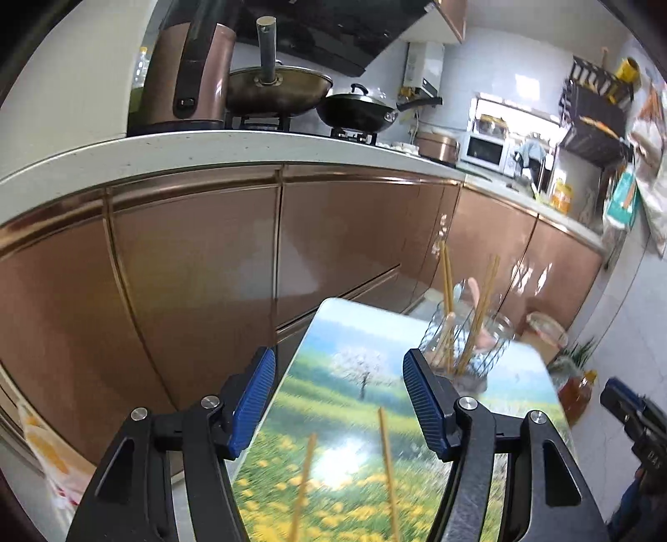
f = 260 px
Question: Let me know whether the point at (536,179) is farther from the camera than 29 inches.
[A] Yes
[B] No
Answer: A

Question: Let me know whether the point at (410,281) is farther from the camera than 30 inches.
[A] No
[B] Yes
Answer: B

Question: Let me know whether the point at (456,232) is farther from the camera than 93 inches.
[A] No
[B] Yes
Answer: A

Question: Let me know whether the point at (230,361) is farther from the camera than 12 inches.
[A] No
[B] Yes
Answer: B

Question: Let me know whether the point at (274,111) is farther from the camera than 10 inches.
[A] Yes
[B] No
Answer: A

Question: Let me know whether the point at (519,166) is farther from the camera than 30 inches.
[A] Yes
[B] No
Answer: A

